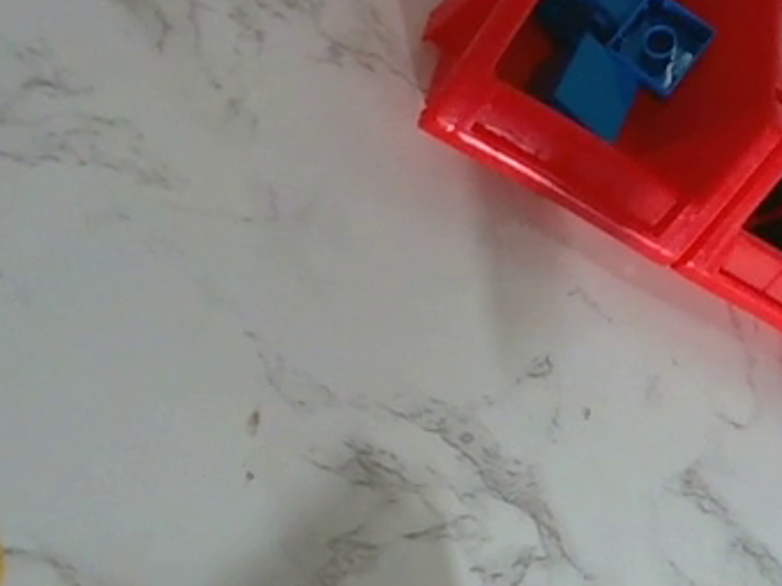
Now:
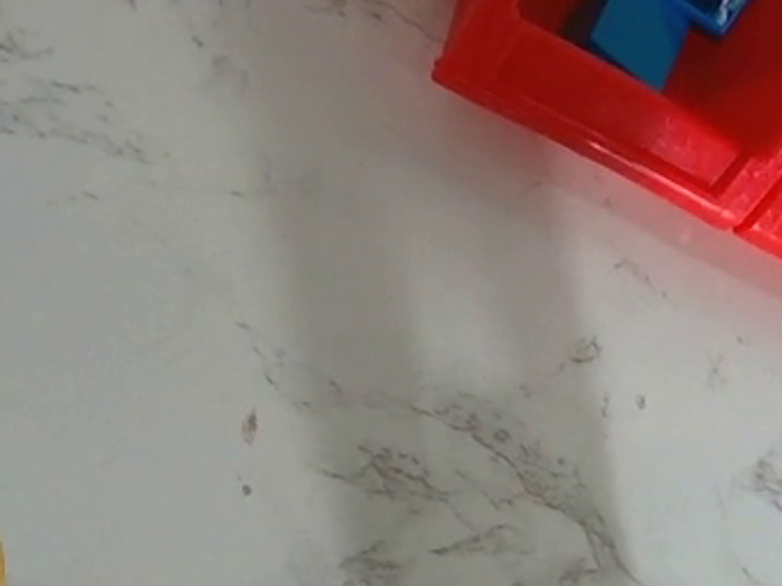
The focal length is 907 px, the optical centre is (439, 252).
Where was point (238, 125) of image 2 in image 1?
[249, 159]
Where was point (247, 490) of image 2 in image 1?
[250, 476]
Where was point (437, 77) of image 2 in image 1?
[422, 124]
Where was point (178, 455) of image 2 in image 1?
[192, 444]
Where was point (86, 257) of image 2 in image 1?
[118, 269]
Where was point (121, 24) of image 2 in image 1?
[151, 67]
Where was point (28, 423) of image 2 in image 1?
[67, 411]
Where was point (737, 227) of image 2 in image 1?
[674, 263]
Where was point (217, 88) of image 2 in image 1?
[232, 126]
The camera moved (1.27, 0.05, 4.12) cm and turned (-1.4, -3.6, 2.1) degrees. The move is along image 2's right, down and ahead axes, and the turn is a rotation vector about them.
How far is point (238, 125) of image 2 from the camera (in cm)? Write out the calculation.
In image 1: (249, 159)
Lens distortion: small
With the camera's turn undone = (249, 159) rotated by (1.4, 3.6, -2.1) degrees = (304, 144)
Parallax in x = 304 - 238 = 66 px
Pixels from centre = 304 - 439 = -135 px
Depth = (focal length * move right - pixels from centre * move ahead) / parallax = (907 * 1.27 - (-135) * 4.12) / 66 = (1151.89 - (-556.2)) / 66 = 1708.09 / 66 = 25.9 cm
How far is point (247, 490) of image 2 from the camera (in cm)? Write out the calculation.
In image 1: (250, 476)
Lens distortion: small
With the camera's turn undone = (250, 476) rotated by (1.4, 3.6, -2.1) degrees = (317, 456)
Parallax in x = 317 - 247 = 70 px
Pixels from centre = 317 - 439 = -122 px
Depth = (focal length * move right - pixels from centre * move ahead) / parallax = (907 * 1.27 - (-122) * 4.12) / 70 = (1151.89 - (-502.64)) / 70 = 1654.53 / 70 = 23.6 cm
